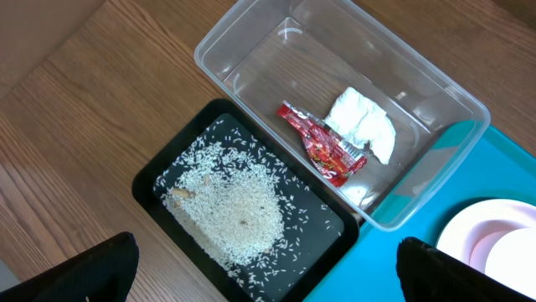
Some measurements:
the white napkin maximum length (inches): 4
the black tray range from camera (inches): 16
